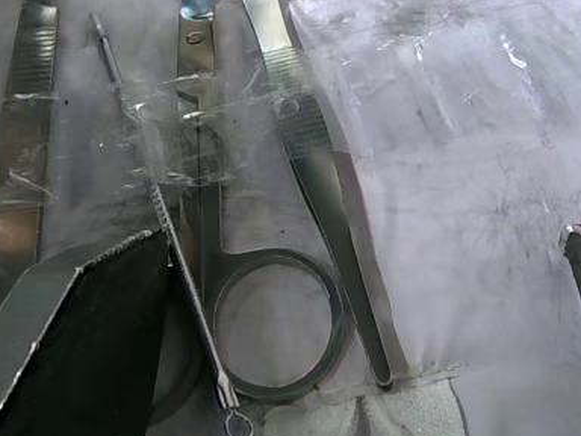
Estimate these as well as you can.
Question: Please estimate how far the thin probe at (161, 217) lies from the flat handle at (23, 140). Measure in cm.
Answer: 4.1 centimetres

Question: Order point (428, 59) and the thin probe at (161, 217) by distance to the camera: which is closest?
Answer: the thin probe at (161, 217)

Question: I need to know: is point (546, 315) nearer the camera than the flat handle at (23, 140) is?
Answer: yes

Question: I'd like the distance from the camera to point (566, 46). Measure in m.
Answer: 0.138 metres

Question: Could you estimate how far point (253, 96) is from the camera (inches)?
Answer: 5.3 inches

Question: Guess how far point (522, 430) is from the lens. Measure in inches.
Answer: 3.5 inches

